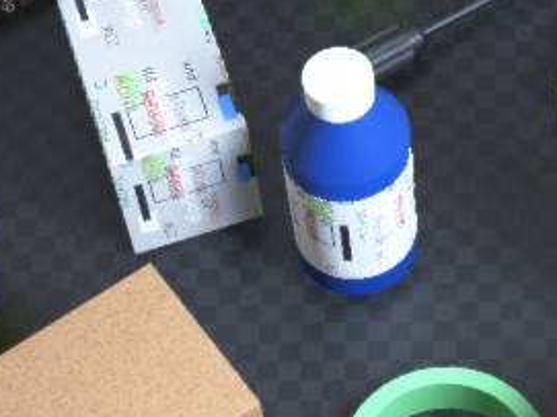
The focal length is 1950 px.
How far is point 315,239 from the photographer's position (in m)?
0.900

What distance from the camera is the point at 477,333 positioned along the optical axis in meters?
0.913

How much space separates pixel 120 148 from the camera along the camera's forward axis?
897mm

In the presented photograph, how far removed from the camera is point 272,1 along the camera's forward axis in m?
1.036
